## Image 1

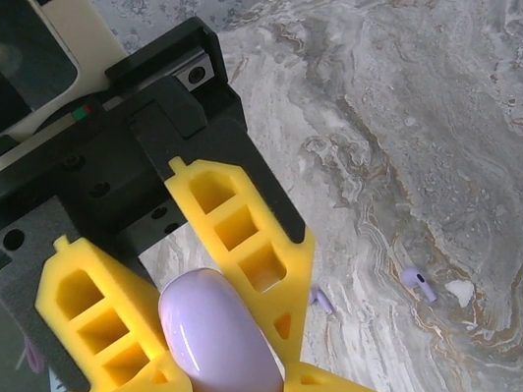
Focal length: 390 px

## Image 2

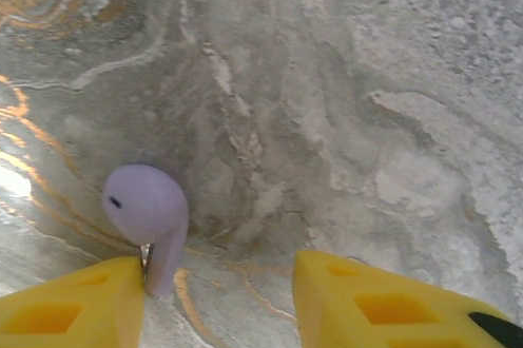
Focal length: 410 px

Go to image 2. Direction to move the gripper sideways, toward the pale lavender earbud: left.
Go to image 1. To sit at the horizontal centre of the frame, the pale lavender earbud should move left.
